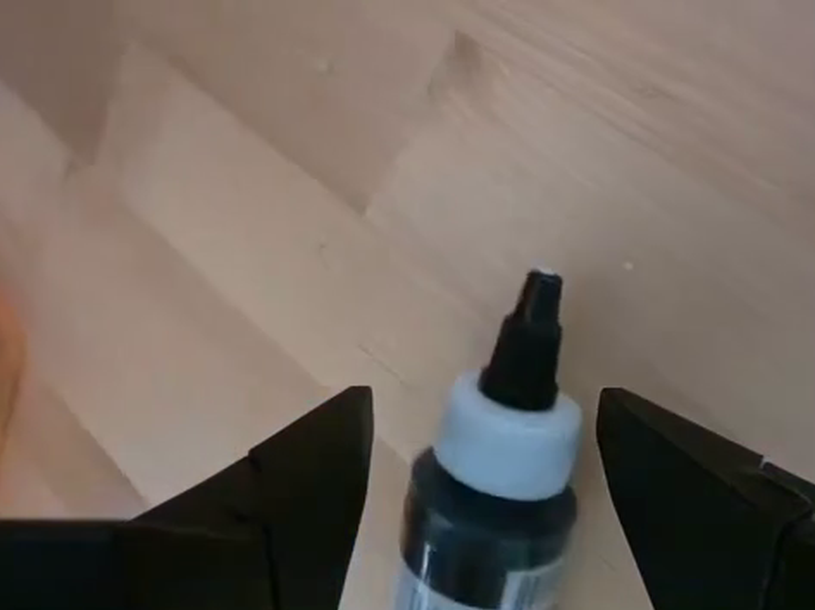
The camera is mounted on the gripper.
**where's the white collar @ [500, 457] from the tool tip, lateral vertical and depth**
Right by 0.003 m, down by 0.005 m, back by 0.008 m

